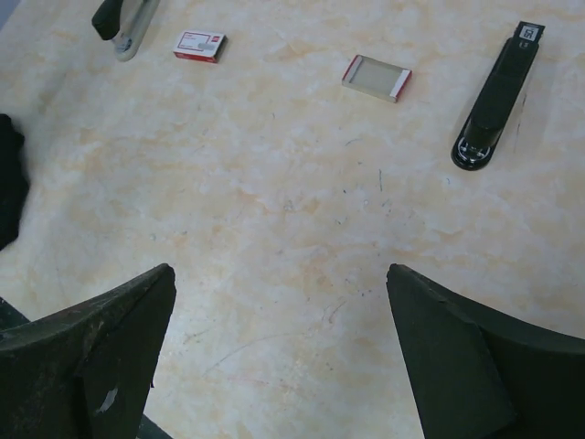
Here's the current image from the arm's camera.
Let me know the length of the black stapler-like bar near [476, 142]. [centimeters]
15.0 cm.
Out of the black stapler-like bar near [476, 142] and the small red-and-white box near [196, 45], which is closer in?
The black stapler-like bar.
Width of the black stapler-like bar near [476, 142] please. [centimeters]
2.9 cm.
